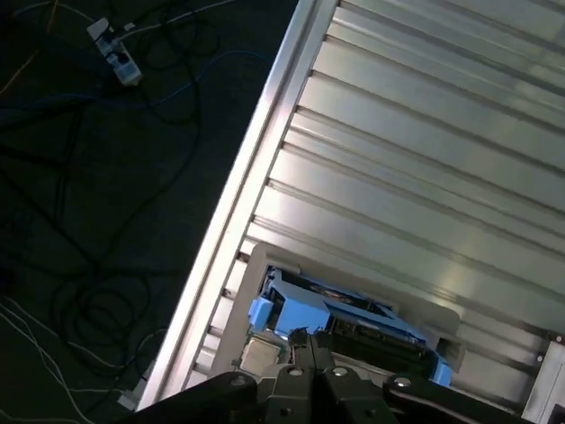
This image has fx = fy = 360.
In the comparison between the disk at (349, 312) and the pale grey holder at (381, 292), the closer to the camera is the disk.
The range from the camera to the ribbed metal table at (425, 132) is 36.1 cm.
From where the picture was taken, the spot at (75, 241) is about 113.7 cm away.
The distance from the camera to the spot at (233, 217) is 35.9 cm.
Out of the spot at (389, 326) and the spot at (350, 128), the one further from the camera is the spot at (350, 128).
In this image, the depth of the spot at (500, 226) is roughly 35.9 cm.
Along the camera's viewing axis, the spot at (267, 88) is 35.9 cm out.
